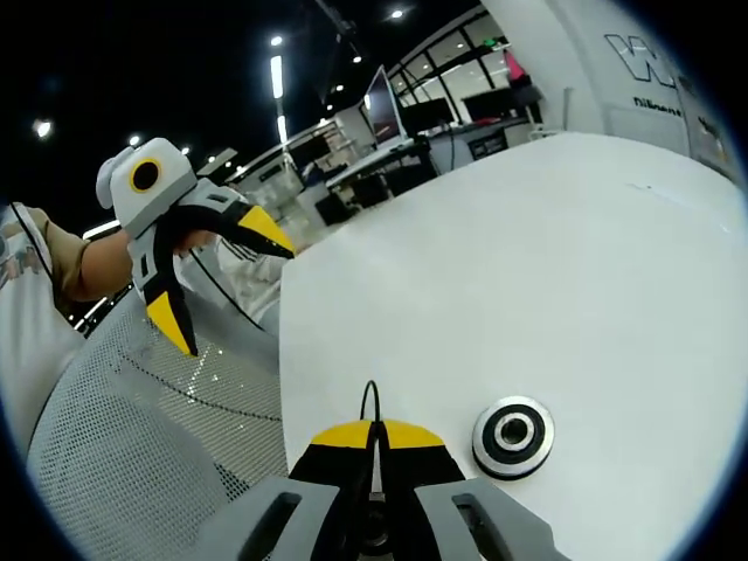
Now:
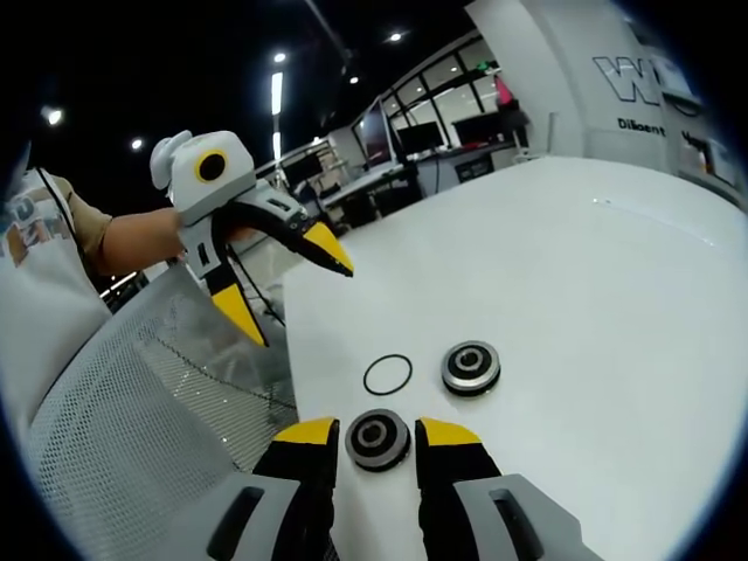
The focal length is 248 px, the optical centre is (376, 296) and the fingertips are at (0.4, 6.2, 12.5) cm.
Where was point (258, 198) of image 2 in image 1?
[198, 196]
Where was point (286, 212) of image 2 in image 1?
[224, 203]
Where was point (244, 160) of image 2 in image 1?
[179, 163]
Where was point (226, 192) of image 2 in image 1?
[165, 198]
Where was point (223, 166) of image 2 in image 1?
[157, 173]
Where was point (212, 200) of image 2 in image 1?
[152, 209]
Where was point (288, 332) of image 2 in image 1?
[280, 339]
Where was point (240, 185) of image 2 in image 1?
[178, 188]
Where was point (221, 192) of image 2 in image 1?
[160, 199]
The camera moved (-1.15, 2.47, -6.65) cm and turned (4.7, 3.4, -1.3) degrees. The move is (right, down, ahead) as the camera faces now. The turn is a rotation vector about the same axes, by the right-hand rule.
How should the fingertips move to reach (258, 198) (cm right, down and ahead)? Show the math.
Match in image 1: (198, 196)
Lens distortion: too large to triangulate
Depth by eye: about 18.5 cm
Right of the camera: about -10.2 cm
Down from the camera: about -8.6 cm
From the fingertips = (right, down, depth) - fingertips = (-10.2, -8.6, 18.5) - (0.4, 6.2, 12.5) = (-10.6, -14.8, 6.0) cm
Would closing now pinch that exact spot? no
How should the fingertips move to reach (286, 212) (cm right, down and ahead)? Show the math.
Match in image 1: (224, 203)
Lens distortion: too large to triangulate
Depth by eye: about 18.4 cm
Right of the camera: about -7.3 cm
Down from the camera: about -6.9 cm
From the fingertips = (right, down, depth) - fingertips = (-7.3, -6.9, 18.4) - (0.4, 6.2, 12.5) = (-7.7, -13.1, 5.9) cm
Would closing now pinch that exact spot? no
